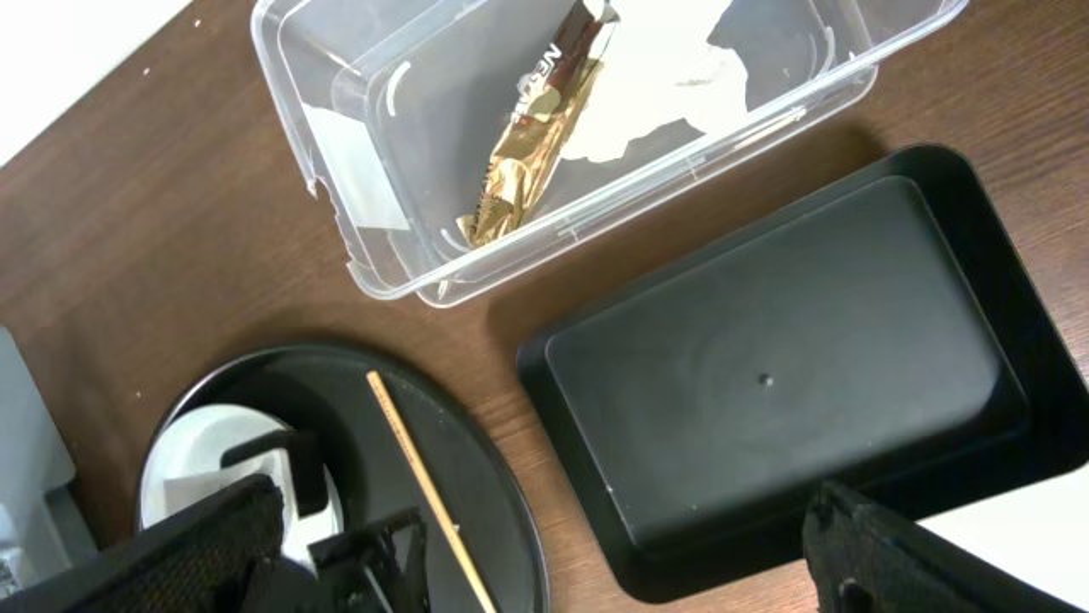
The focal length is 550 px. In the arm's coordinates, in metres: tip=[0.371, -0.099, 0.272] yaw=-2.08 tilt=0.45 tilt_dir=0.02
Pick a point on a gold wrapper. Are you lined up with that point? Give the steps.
Gold wrapper: pixel (557, 85)
Spot straight below the gripper: (641, 342)
Gap right in the picture ≈ -0.043 m
Gap up in the picture ≈ 0.145 m
Picture right, in the arm's axes = (cos(yaw), sin(yaw)) = (cos(-2.08), sin(-2.08)) = (-0.487, -0.873)
Picture up, in the arm's axes = (-sin(yaw), cos(yaw)) = (0.873, -0.487)
Move = gap right × picture right + gap up × picture up = -0.043 × (-0.487, -0.873) + 0.145 × (0.873, -0.487) = (0.148, -0.033) m
New position = tip + move = (0.371, -0.099) + (0.148, -0.033) = (0.519, -0.132) m
Distance to move = √(0.148² + (-0.033)²) = 0.152 m
Lined up (within 0.02 m)? 0.152 ≥ 0.02, so no
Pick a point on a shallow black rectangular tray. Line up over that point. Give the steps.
Shallow black rectangular tray: pixel (838, 349)
Spot straight below the gripper: (641, 342)
Gap right in the picture ≈ 0.118 m
Gap up in the picture ≈ 0.000 m
Picture right, in the arm's axes = (cos(yaw), sin(yaw)) = (cos(-2.08), sin(-2.08)) = (-0.487, -0.873)
Picture up, in the arm's axes = (-sin(yaw), cos(yaw)) = (0.873, -0.487)
Move = gap right × picture right + gap up × picture up = 0.118 × (-0.487, -0.873) + 0.000 × (0.873, -0.487) = (-0.057, -0.103) m
New position = tip + move = (0.371, -0.099) + (-0.057, -0.103) = (0.314, -0.202) m
Distance to move = √((-0.057)² + (-0.103)²) = 0.118 m
Lined up before the move (within 0.02 m)? 0.118 ≥ 0.02, so no
